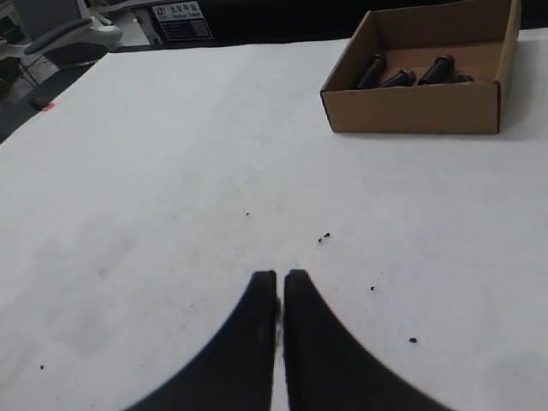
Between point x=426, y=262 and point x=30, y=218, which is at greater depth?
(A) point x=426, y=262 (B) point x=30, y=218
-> (B)
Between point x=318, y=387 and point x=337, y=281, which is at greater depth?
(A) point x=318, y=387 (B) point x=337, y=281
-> (B)
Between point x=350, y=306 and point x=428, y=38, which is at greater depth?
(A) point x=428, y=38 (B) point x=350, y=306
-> (A)
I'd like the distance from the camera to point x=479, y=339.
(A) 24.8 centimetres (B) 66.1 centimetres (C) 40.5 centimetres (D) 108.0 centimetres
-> (A)
